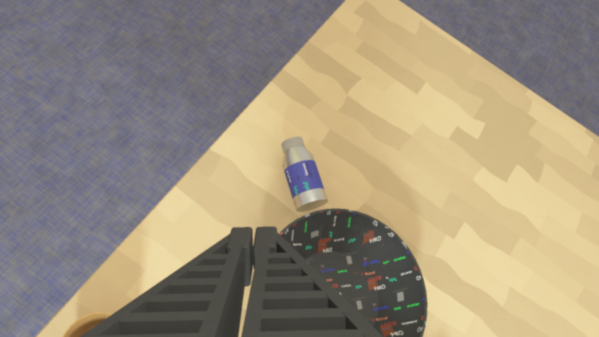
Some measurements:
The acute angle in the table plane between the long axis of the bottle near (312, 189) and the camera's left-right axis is 73°.
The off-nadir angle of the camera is 25°.
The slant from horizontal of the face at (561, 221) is 0°.
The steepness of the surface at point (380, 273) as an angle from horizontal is 44°.
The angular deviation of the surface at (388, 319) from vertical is 46°.
